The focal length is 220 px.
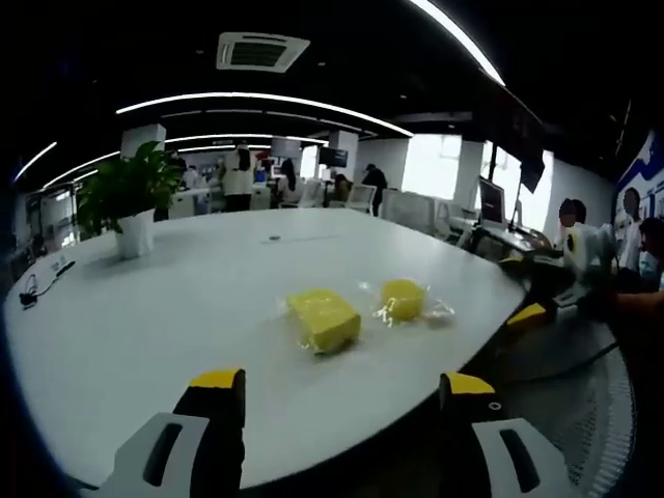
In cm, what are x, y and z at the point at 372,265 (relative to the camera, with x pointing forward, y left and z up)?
(54.9, -7.4, 1.7)

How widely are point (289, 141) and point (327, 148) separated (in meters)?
0.69

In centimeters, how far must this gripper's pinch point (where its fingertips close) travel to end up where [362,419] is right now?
10.9

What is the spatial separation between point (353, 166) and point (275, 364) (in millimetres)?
6814

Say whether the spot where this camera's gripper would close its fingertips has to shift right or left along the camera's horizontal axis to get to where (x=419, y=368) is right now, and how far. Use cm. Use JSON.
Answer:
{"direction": "right", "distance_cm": 9.8}

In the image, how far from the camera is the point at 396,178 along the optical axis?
537.9 centimetres

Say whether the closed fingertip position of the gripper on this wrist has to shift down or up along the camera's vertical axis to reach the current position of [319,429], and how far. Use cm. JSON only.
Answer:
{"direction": "down", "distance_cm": 9.4}

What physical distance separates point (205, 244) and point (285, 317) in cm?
43.6

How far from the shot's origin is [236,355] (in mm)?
231

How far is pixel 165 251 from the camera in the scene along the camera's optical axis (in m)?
0.48

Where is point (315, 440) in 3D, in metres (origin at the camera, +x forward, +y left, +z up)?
(0.152, 0.024, -0.149)

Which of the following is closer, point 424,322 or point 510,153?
point 424,322

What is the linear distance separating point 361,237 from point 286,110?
5.13 m

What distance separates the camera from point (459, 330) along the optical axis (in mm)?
324

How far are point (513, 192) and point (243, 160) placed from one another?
4759 millimetres

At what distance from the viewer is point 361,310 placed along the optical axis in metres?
0.36

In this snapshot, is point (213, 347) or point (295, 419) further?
point (213, 347)

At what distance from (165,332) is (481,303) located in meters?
0.59

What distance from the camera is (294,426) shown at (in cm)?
16.2

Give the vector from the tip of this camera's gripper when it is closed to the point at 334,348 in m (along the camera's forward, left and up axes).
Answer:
(0.138, 0.008, -0.044)

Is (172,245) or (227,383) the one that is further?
(172,245)

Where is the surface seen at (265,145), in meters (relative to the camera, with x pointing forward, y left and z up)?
(5.571, 2.374, 3.831)

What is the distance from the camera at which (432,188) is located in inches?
185.09

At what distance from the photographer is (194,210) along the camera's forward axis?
2.61 m

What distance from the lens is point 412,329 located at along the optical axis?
322 mm

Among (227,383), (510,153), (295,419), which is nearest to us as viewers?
(227,383)

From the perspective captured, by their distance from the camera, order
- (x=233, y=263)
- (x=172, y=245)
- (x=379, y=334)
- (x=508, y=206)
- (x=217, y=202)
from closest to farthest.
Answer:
1. (x=379, y=334)
2. (x=233, y=263)
3. (x=172, y=245)
4. (x=217, y=202)
5. (x=508, y=206)
